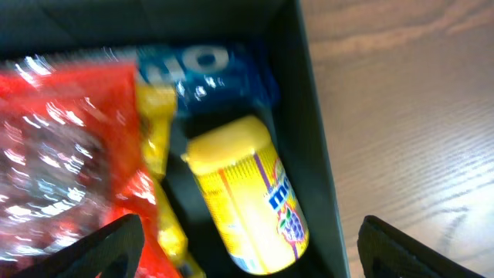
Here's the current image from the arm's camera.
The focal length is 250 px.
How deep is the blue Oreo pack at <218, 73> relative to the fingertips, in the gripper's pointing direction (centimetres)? Roughly 9 cm.
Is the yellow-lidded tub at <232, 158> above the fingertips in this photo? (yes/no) Yes.
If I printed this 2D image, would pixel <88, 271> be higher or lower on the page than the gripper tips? Lower.
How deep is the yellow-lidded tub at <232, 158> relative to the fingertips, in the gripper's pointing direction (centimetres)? Roughly 5 cm.
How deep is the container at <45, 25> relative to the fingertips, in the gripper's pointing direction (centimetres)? Roughly 6 cm.
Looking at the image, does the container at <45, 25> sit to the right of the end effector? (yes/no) No.
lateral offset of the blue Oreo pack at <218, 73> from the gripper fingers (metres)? Left: 0.02 m.
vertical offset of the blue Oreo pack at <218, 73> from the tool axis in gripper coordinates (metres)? Up: 0.04 m.
